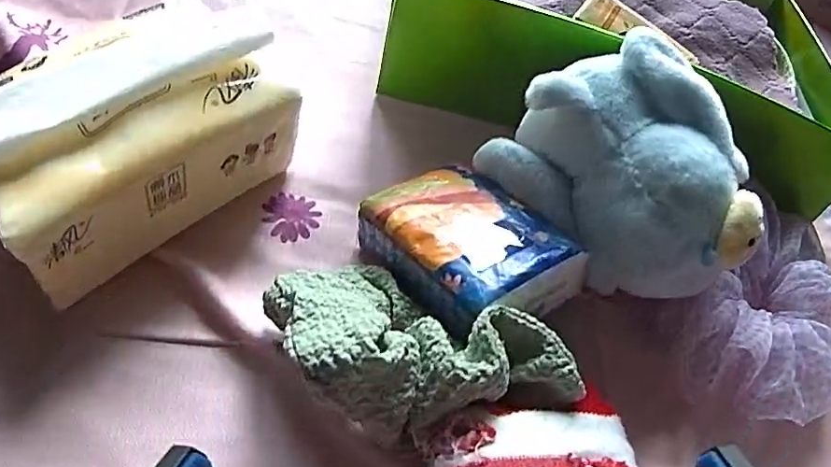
Between the yellow tissue pack at pixel (123, 134) and the pale blue plush toy, the nearer to the camera turns out to be the yellow tissue pack.
A gripper closing on the colourful tissue pack at pixel (445, 231) needs an opening of about 0.073 metres.
The depth of the purple cloth at pixel (725, 33) is 0.331 metres.
